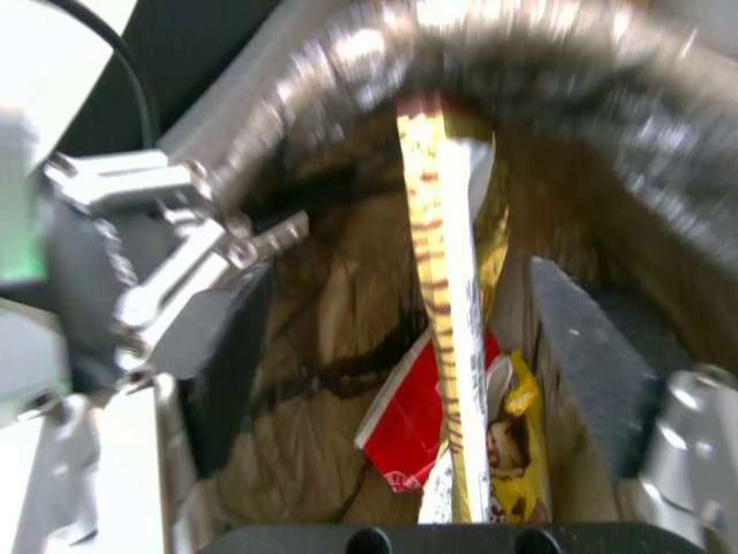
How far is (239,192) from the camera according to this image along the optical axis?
0.481 feet

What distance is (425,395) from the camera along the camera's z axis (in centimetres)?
31.4

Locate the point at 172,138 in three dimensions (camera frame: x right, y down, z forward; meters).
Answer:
(-0.326, -0.170, 0.620)

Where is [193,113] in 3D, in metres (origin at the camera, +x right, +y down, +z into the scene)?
(-0.296, -0.204, 0.631)

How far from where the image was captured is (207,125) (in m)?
0.632

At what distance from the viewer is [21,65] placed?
1.434ft

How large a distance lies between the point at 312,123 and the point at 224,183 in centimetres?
3.9

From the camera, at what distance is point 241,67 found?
2.109 feet

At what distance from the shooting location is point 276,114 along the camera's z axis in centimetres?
13.5

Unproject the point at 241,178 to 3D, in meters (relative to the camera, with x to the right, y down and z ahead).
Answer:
(-0.048, -0.027, 0.142)

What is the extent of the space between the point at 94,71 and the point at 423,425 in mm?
528

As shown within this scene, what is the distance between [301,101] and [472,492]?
0.524 feet

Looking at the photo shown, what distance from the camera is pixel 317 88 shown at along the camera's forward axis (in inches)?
5.29

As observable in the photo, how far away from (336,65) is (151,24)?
1.773 feet

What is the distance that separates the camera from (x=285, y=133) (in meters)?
0.137

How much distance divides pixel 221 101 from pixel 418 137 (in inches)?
22.87

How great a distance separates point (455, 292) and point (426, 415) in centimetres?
17.0

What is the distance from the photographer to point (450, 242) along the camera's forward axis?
0.162 metres
